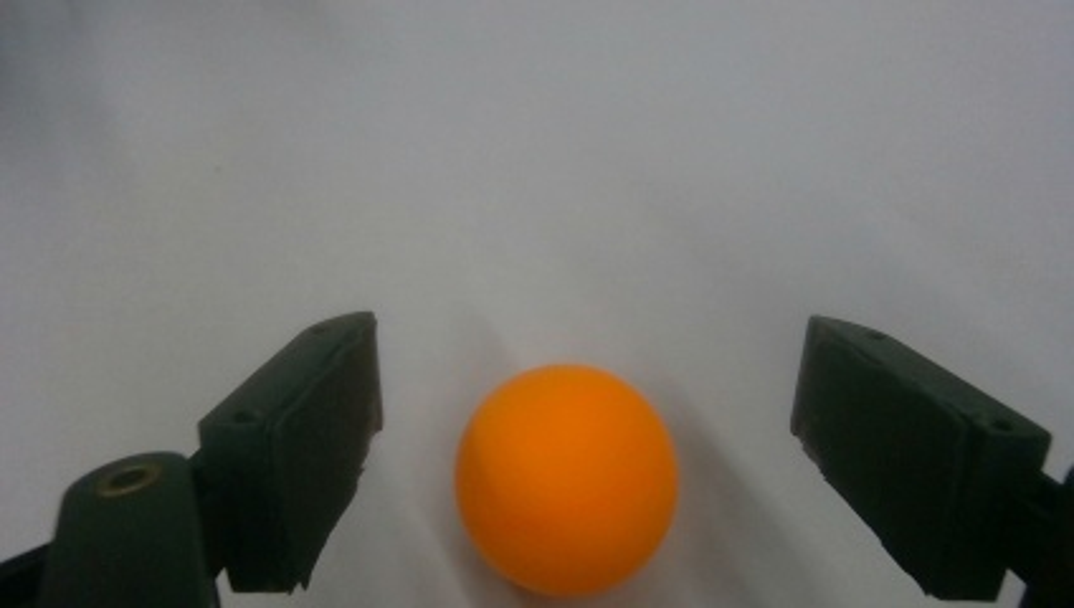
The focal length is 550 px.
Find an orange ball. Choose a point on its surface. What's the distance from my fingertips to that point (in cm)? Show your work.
Where the fingertips would meet: pixel (579, 346), depth ≈ 11.2 cm
Orange ball: pixel (566, 462), depth ≈ 8.7 cm
Ahead = object depth − fingertip depth = 8.7 − 11.2 = -2.5 cm
Right of the fingertips ≈ -0.4 cm
Down from the fingertips ≈ 1.7 cm
Straight-line distance = √(ahead² + right² + down²) = √((-2.5)² + (-0.4)² + 1.7²) = 3.0 cm
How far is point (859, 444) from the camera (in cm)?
8.1
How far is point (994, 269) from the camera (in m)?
0.150
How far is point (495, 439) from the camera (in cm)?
9.3
